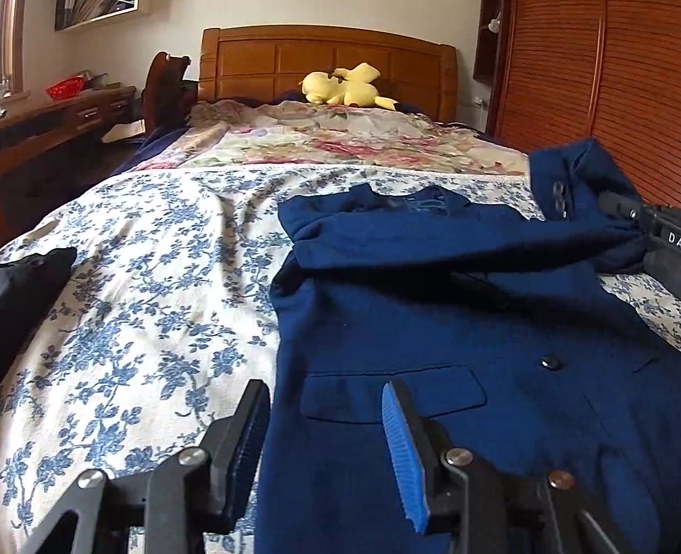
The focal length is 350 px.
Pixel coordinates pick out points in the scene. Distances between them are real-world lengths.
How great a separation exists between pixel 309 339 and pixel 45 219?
0.604m

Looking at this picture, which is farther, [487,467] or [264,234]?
[264,234]

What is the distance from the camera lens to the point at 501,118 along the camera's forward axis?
5.245 ft

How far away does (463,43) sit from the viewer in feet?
5.783

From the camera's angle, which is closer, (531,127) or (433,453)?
(433,453)

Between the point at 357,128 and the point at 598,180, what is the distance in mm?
1341

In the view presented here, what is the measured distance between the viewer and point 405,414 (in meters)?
0.094

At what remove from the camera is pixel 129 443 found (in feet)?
0.568

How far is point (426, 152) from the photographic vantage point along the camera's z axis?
1139 millimetres

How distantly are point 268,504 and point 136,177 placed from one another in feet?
2.644

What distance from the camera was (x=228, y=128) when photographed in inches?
48.95

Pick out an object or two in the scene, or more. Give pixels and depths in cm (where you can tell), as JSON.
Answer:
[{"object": "wooden panelled headboard", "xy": [327, 57], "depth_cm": 166.3}, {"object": "blue-flowered white bedspread", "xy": [133, 291], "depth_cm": 34.1}, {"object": "sleeve", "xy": [572, 189]}]

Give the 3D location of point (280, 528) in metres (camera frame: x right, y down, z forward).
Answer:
(-0.029, 0.123, 0.138)

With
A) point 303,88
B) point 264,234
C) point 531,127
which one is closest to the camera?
point 264,234

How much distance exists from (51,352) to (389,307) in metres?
0.326

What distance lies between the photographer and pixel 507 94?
1509mm

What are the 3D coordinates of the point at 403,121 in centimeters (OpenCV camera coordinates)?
(30.3, -74.4, 154.5)

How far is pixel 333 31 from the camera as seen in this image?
5.320ft
